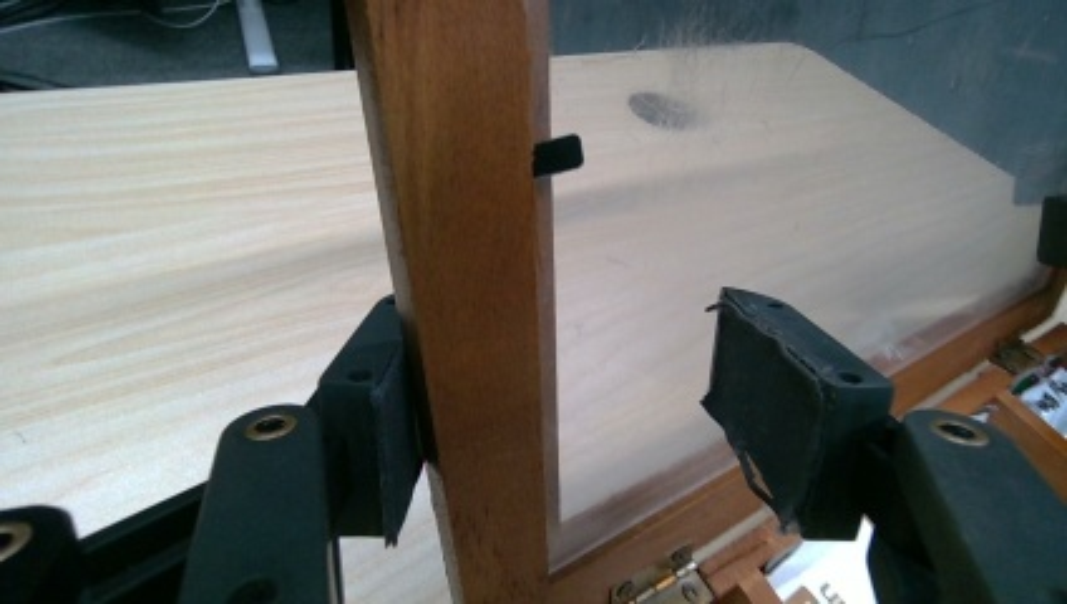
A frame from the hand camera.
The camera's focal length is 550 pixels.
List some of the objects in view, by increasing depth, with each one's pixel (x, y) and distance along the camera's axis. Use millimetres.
- brown wooden frame: [456, 91], 71 mm
- metal hinge: [1015, 356], 198 mm

